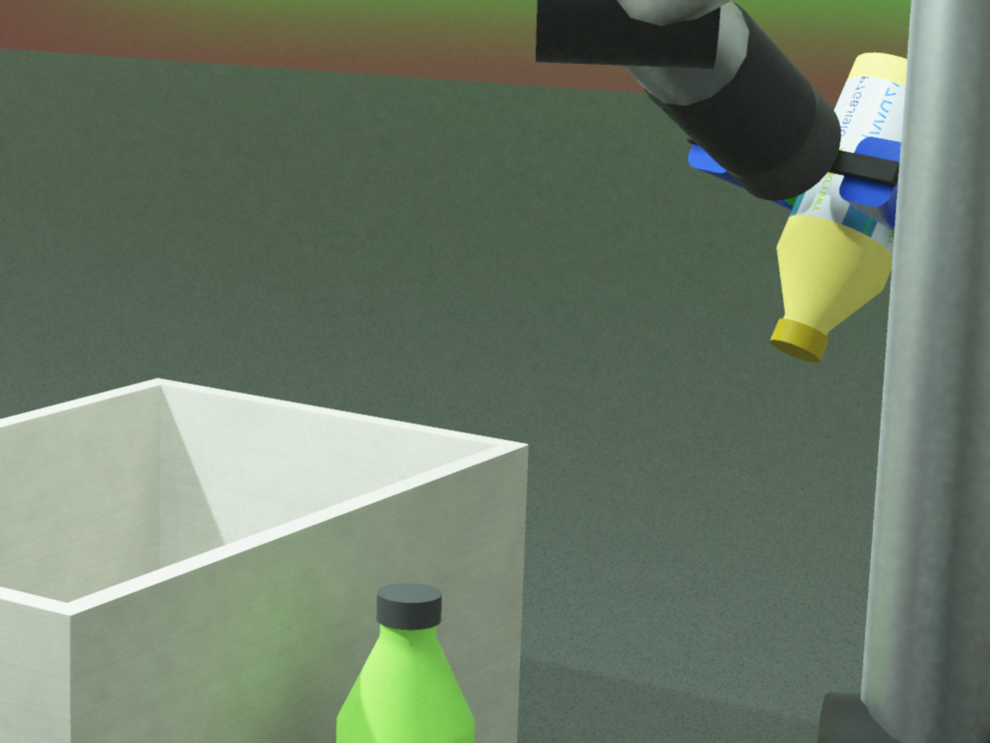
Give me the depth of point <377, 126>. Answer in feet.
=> 15.6 feet
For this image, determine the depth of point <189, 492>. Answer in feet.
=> 4.8 feet
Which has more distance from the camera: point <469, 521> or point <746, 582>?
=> point <746, 582>
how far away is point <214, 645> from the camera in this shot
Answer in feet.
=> 3.6 feet
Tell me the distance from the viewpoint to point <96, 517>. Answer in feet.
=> 4.6 feet
